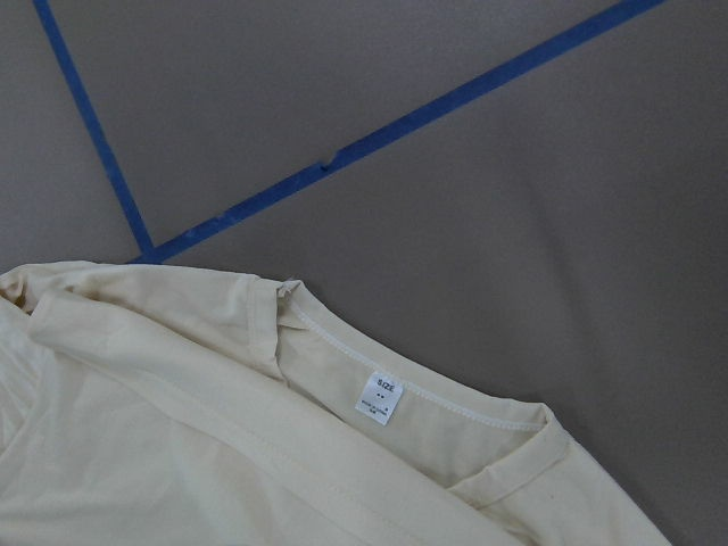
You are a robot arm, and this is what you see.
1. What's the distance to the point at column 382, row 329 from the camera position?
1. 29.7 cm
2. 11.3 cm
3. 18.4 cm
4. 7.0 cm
1
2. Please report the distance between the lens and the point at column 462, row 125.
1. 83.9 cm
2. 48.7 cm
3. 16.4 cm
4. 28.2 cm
4
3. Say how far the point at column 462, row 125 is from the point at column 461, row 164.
2.1 cm
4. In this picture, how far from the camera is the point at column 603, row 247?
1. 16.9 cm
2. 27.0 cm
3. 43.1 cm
2
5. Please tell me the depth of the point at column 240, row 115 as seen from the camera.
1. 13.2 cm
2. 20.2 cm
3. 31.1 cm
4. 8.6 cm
3
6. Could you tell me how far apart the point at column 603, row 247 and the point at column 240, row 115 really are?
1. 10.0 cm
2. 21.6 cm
2
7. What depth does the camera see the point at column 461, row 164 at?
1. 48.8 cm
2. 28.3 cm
2
